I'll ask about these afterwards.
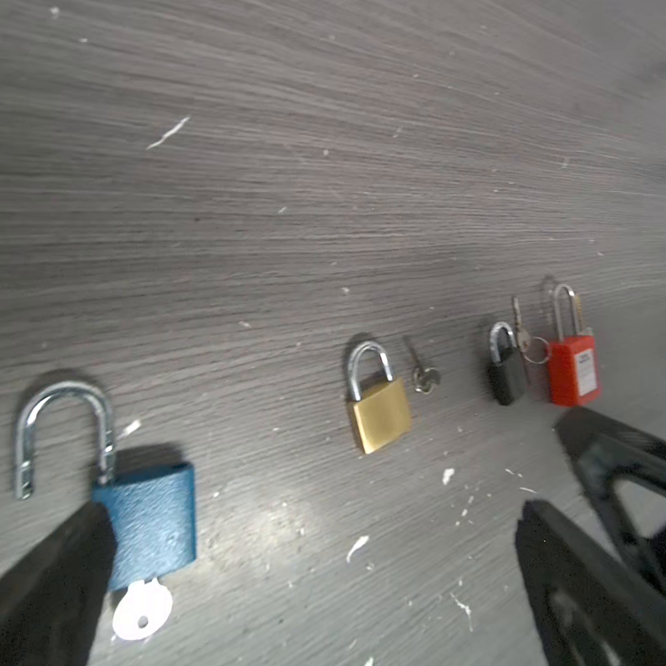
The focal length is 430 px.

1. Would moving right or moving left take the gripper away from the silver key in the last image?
Right.
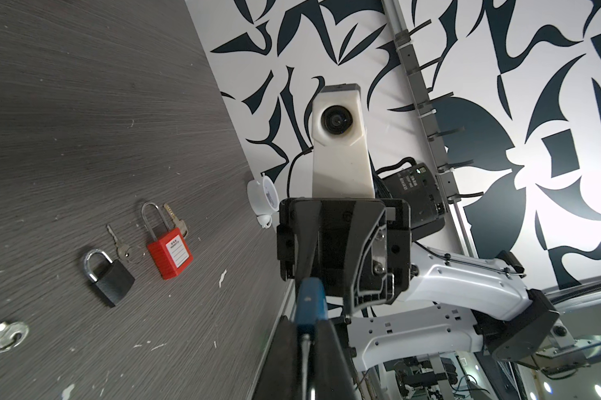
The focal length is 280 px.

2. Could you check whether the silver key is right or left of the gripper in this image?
Left.
